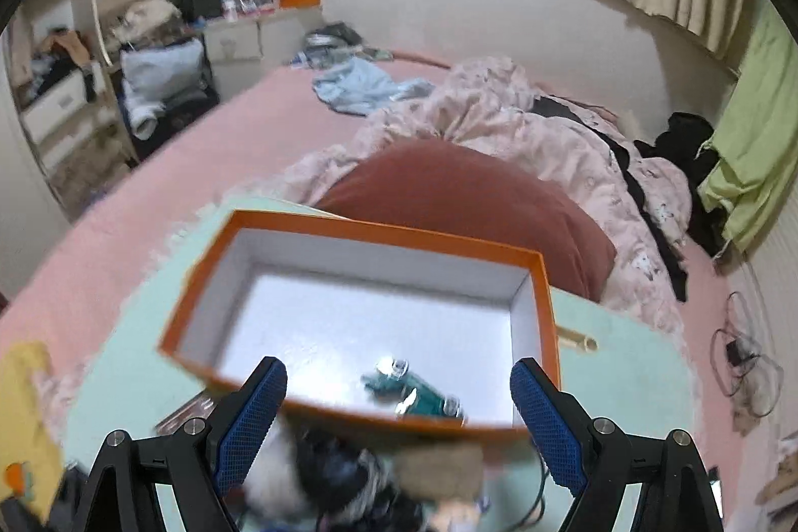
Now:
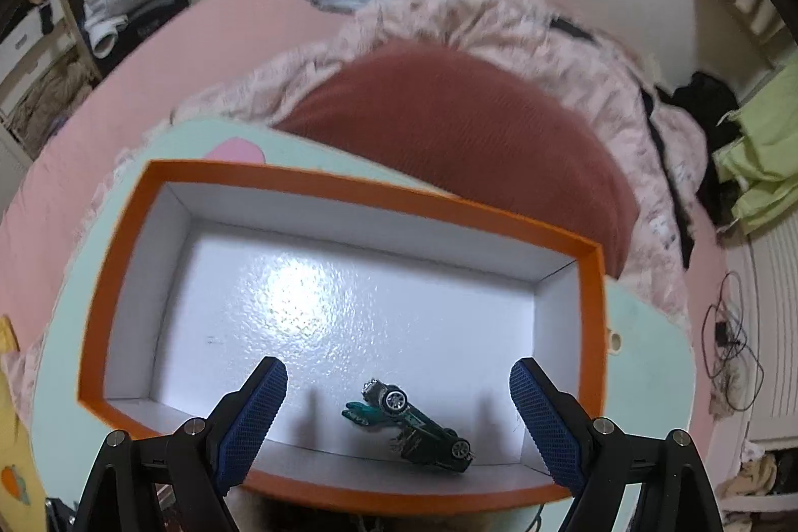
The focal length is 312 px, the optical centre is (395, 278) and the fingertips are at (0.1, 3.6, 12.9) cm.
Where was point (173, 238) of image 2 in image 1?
[237, 277]
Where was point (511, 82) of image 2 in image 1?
[486, 162]
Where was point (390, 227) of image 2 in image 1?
[396, 262]
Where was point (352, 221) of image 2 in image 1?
[370, 259]
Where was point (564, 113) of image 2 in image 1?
[533, 180]
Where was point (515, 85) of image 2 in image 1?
[488, 164]
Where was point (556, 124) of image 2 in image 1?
[522, 186]
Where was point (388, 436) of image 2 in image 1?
[396, 398]
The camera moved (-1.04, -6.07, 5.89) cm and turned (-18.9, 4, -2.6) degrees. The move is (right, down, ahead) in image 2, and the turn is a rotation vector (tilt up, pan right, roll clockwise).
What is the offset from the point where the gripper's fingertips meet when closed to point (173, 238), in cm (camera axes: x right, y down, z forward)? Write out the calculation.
Same point in image 1: (237, 277)
Lens distortion: too large to triangulate
Estimated depth ≈ 14.3 cm
Right of the camera ≈ -12.6 cm
Down from the camera ≈ -2.3 cm
Offset = (right, down, depth) - fingertips = (-12.6, -2.3, 14.3) - (0.1, 3.6, 12.9) = (-12.7, -5.9, 1.4) cm
Between the fingers? no
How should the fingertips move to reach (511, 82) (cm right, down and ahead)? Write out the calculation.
Same point in image 1: (486, 162)
Lens distortion: too large to triangulate
Estimated depth ≈ 21.4 cm
Right of the camera ≈ 9.9 cm
Down from the camera ≈ -16.7 cm
Offset = (right, down, depth) - fingertips = (9.9, -16.7, 21.4) - (0.1, 3.6, 12.9) = (9.8, -20.3, 8.5) cm
Between the fingers? no
